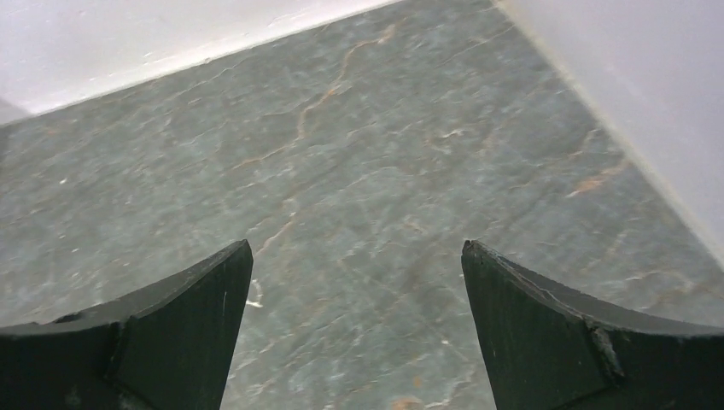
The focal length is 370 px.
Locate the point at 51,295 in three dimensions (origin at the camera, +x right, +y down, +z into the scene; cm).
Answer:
(-28.3, 8.2, 33.6)

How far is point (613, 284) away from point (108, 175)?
0.486 metres

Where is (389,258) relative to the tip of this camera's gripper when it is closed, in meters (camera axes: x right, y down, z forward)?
(0.026, 0.027, 0.159)

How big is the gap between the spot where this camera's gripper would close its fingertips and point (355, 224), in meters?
0.178

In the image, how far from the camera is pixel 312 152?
0.372 metres

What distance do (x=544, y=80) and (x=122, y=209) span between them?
0.449 metres

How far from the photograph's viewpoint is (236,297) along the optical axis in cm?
12.9

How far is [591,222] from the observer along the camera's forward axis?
0.299 m

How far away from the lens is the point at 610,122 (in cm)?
35.1

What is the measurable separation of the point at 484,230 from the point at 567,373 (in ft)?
0.795

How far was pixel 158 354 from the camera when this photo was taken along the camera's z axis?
8.0 cm

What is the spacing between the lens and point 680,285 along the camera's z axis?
26.8 cm

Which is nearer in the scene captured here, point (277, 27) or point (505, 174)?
point (505, 174)

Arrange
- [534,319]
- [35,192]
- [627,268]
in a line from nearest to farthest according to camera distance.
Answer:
[534,319] < [627,268] < [35,192]

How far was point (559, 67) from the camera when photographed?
0.384m

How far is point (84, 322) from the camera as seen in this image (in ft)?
0.224

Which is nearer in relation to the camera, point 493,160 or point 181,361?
point 181,361

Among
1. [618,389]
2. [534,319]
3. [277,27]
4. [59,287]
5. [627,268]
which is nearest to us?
[618,389]

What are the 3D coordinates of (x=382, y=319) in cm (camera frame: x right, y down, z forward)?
(1.7, 8.8, 28.6)

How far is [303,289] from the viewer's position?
0.305 m

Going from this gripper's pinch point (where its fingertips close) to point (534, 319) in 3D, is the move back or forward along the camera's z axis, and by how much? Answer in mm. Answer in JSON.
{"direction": "back", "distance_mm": 61}

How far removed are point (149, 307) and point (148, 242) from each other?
31.1 cm

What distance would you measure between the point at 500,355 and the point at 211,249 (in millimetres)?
288

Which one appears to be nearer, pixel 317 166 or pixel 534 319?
pixel 534 319

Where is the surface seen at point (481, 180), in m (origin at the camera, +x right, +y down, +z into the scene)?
(0.108, -0.023, 0.331)

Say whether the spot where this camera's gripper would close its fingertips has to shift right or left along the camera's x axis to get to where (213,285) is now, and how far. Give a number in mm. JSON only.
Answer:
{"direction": "left", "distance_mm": 42}

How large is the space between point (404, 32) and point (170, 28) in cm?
28.2
